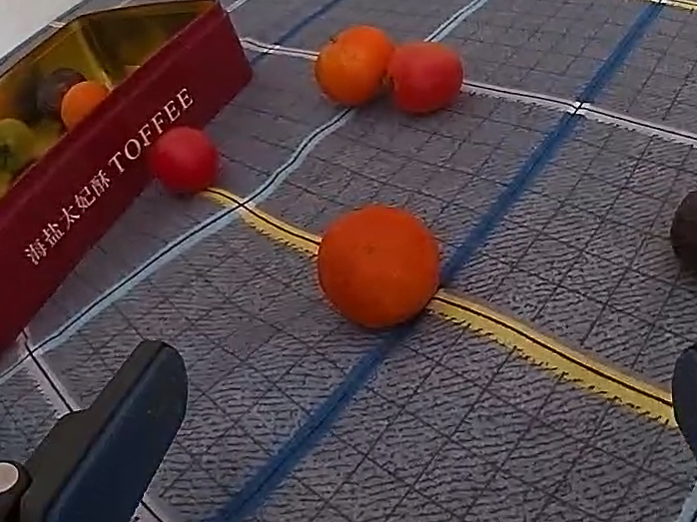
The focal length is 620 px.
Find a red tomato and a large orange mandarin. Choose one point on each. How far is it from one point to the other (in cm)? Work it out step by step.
Red tomato: pixel (423, 73), depth ≈ 26.7 cm
Large orange mandarin: pixel (379, 253), depth ≈ 18.5 cm
Offset in the image plane ≈ 6.9 cm
Depth offset = 26.7 - 18.5 = 8.2 cm
Total distance = sqrt(offset in the image plane^2 + depth offset^2) = sqrt(6.9^2 + 8.2^2) = 10.7 cm
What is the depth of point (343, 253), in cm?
18.7
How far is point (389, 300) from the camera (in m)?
0.183
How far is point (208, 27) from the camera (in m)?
0.314
